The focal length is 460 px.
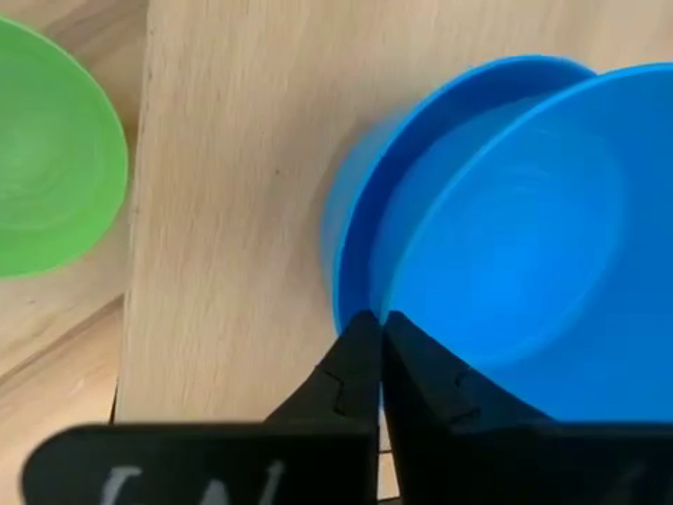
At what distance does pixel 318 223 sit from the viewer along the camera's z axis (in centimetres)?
16.5

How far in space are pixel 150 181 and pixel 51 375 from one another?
0.214m

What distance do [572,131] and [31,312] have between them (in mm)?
295

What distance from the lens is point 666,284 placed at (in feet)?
0.476

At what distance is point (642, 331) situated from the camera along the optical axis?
14.9cm

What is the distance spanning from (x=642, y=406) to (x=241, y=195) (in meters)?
0.146

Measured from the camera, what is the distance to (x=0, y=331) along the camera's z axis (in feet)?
0.875

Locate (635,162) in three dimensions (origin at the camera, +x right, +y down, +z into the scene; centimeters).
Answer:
(9.2, -2.8, 13.7)

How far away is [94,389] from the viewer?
298 millimetres

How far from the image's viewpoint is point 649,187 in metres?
0.141

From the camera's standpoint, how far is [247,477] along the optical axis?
35 mm

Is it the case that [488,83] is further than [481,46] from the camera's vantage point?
No

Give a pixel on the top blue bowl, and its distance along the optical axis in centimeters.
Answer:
(590,240), 15.5 centimeters

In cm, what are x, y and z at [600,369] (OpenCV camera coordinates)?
(9.0, 4.0, 15.2)

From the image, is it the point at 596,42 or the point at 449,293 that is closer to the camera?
the point at 449,293

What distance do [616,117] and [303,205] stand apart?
0.099m

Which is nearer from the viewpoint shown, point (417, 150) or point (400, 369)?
point (400, 369)

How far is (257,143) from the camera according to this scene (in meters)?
0.148
